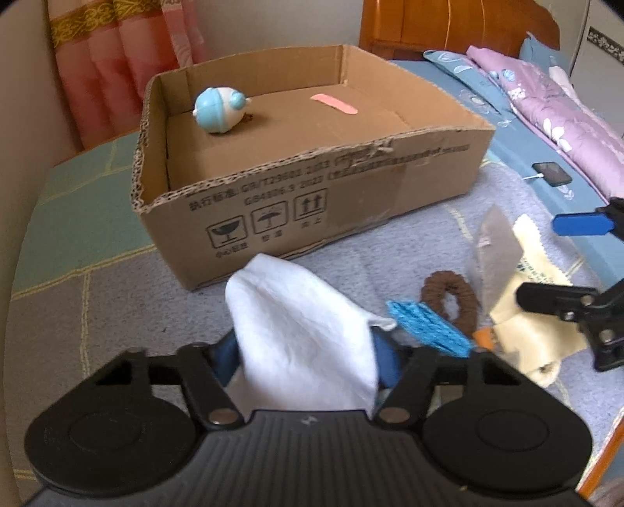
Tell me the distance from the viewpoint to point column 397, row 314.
Around 6.6 in.

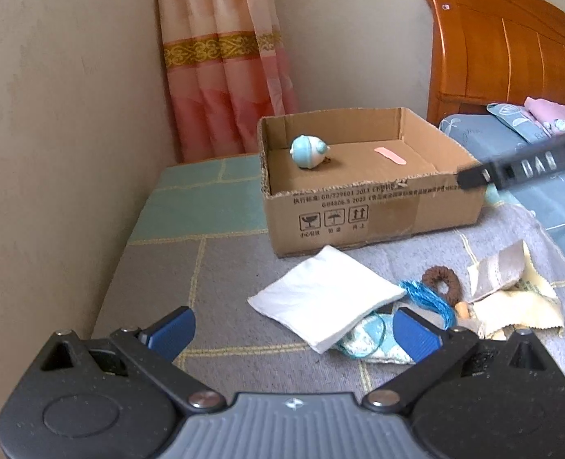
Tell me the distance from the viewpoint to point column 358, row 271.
Around 11.0 in.

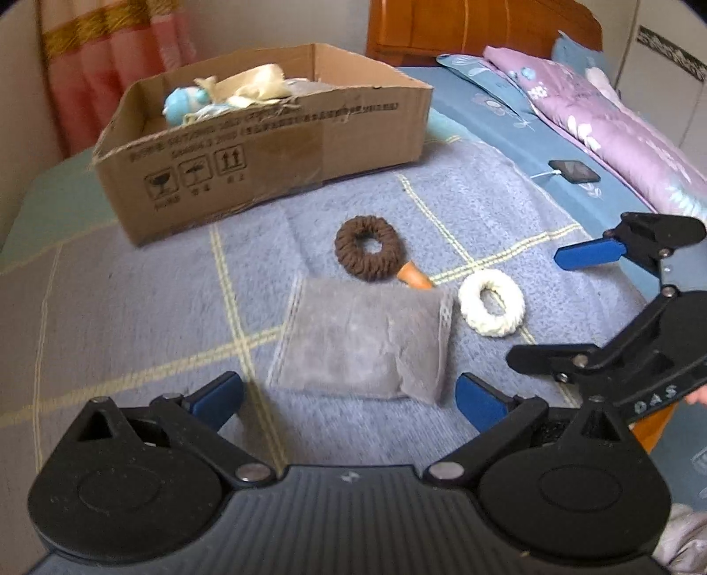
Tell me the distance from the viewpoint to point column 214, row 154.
Around 7.2 in.

